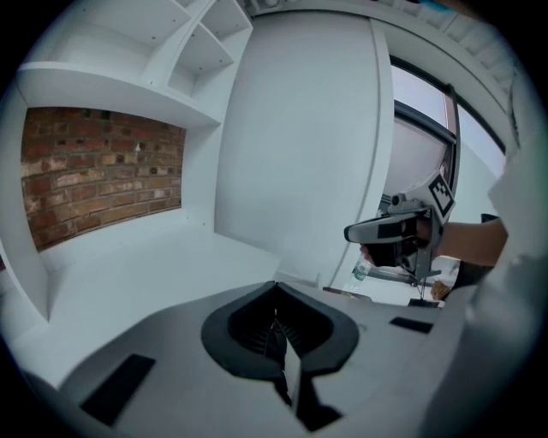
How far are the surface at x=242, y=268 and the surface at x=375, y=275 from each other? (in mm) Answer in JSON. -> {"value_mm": 1241}
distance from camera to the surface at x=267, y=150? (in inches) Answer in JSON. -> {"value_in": 29.5}
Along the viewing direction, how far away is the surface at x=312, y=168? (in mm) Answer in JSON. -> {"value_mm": 711}
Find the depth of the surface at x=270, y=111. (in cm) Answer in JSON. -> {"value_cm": 67.5}
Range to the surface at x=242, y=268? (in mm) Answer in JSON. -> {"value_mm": 417}
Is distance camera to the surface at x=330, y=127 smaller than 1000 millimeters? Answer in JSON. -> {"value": true}
